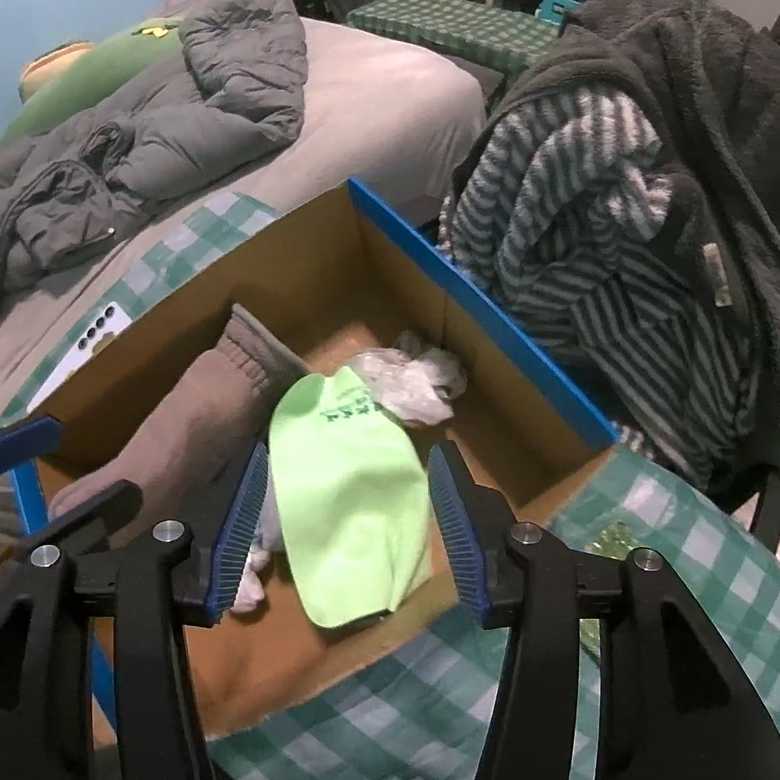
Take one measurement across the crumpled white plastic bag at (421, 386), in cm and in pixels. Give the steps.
True size ≈ 6.5 cm
Edge pixels: (367, 387), (466, 386)
Size in pixels = √((466 − 367)² + (387 − 386)²) = 99 px
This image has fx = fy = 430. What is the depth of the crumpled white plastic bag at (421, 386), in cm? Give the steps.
Depth = focal length × true size / size in pixels = 430 × 6.5 / 99 = 28.2 cm
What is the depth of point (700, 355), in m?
0.334
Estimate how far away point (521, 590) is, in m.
0.069
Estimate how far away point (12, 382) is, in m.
0.721
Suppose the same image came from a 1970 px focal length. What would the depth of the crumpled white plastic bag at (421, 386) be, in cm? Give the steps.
Depth = focal length × true size / size in pixels = 1970 × 6.5 / 99 = 129.3 cm
